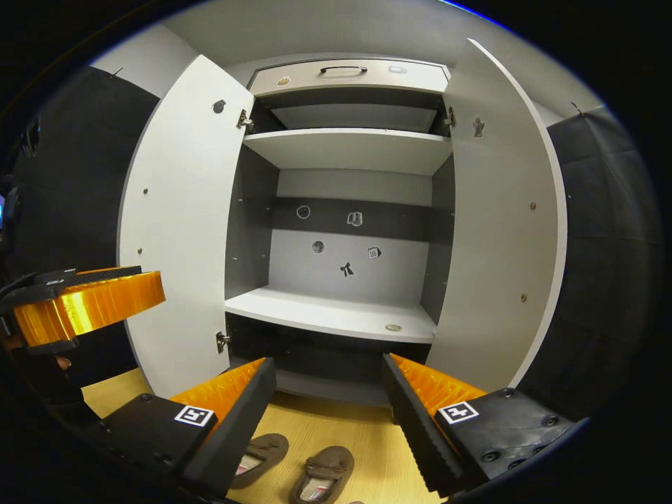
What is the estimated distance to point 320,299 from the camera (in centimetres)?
63.9

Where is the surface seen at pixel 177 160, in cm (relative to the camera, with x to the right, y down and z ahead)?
(-27.3, -18.5, 29.5)

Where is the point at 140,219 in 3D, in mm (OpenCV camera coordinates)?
(-294, -60, 244)

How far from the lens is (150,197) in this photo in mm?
258

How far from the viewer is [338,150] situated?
1.760ft

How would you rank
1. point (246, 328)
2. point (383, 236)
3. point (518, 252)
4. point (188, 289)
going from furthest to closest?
point (383, 236), point (246, 328), point (188, 289), point (518, 252)

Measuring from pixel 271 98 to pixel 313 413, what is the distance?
3.201 feet

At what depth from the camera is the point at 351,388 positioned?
447 mm

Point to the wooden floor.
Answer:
(380,453)

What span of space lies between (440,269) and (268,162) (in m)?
0.61

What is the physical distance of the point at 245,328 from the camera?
577 millimetres

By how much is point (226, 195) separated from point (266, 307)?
312mm

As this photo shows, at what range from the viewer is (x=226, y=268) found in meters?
0.50

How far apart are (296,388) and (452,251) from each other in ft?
1.56

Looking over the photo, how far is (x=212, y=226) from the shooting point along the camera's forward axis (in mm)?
426

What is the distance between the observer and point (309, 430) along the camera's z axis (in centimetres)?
37.5

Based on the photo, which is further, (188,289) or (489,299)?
(188,289)

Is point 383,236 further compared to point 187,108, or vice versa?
point 383,236
